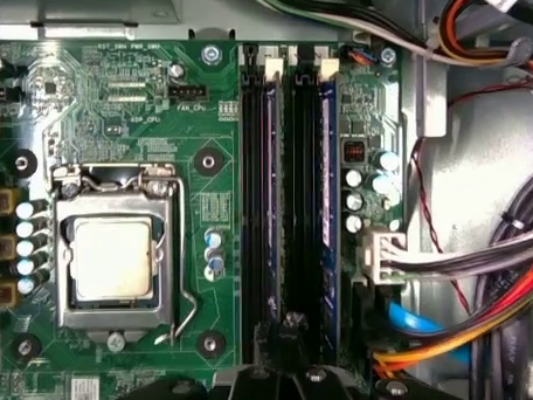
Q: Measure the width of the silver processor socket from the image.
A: 5.0 cm
